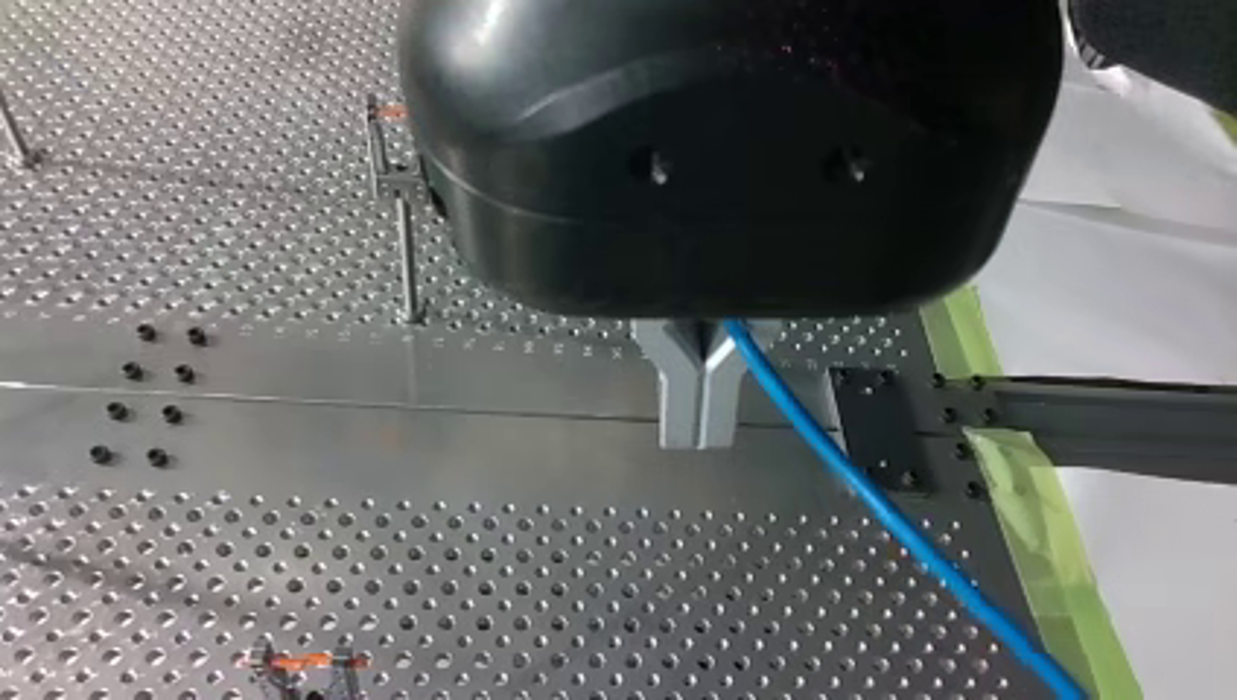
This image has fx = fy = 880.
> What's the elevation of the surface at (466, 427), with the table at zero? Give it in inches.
0.0
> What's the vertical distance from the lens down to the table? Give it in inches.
18.2
